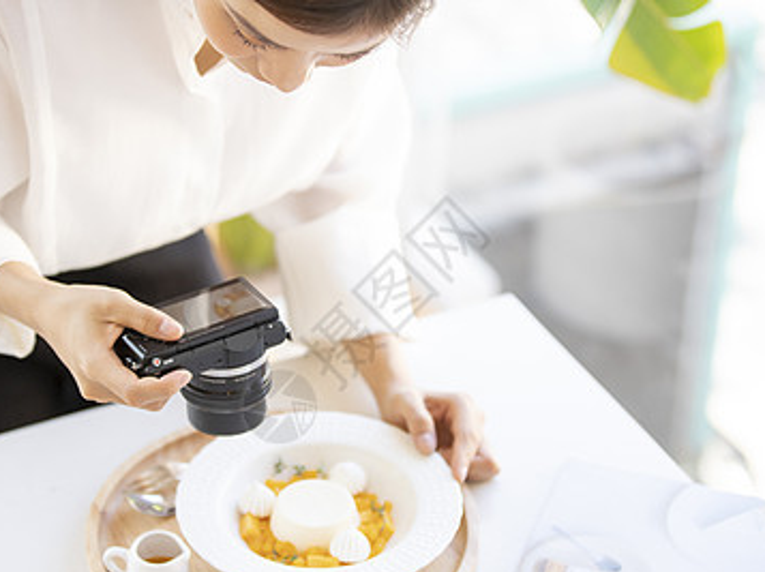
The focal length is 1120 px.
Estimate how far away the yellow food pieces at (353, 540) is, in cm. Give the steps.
Opposite edges: (238, 520), (394, 520)
Actual size ≈ 17.0 cm
Size in pixels = 394 − 238 = 156 px
Distance = focal length × actual size ÷ size in pixels = 1120 × 17.0 ÷ 156 = 122.1 cm
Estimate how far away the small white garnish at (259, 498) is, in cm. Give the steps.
Opposite edges: (238, 500), (276, 500)
Actual size ≈ 4.1 cm
Size in pixels = 276 − 238 = 38 px
Distance = focal length × actual size ÷ size in pixels = 1120 × 4.1 ÷ 38 = 120.8 cm
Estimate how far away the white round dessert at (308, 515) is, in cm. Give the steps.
Opposite edges: (270, 516), (358, 516)
Actual size ≈ 9.6 cm
Size in pixels = 358 − 270 = 88 px
Distance = focal length × actual size ÷ size in pixels = 1120 × 9.6 ÷ 88 = 122.2 cm
